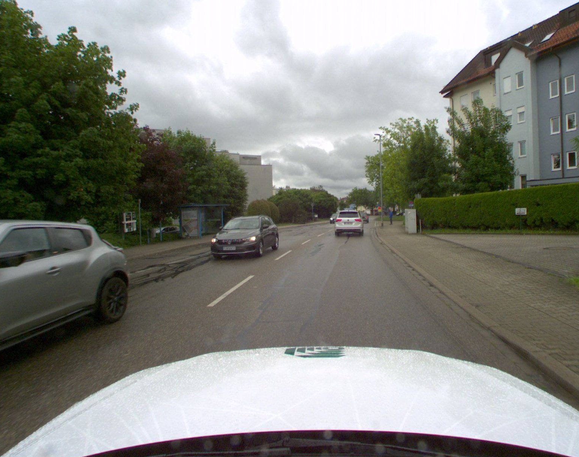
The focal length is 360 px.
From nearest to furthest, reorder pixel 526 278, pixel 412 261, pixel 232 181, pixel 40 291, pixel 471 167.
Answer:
pixel 40 291, pixel 526 278, pixel 412 261, pixel 471 167, pixel 232 181

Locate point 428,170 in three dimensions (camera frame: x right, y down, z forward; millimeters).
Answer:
(11655, -4839, 29567)

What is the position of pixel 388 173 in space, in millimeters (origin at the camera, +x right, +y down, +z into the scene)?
(16877, -9177, 60195)

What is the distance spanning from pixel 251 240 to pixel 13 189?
7.20 m

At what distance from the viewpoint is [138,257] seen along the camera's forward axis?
6.26 meters

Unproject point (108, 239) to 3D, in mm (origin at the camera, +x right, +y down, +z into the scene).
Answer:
(-2776, 164, 5834)

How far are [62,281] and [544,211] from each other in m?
17.7

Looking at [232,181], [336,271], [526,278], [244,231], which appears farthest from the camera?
[232,181]

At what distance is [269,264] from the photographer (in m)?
11.2

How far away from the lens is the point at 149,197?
2233cm

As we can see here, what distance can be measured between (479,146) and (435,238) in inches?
456

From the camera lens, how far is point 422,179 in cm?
2951

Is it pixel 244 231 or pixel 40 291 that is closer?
pixel 40 291

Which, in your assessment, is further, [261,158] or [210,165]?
[261,158]

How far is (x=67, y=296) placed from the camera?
4.68 m

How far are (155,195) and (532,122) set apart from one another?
28.5 meters

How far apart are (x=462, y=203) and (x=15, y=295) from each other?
64.8ft

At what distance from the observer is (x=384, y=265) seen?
10.1 metres

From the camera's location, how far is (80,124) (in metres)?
12.4

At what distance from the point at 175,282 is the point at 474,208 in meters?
16.0

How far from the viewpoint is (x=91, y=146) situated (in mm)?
12601

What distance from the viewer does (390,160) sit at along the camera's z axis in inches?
2397

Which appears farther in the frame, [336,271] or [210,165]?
[210,165]
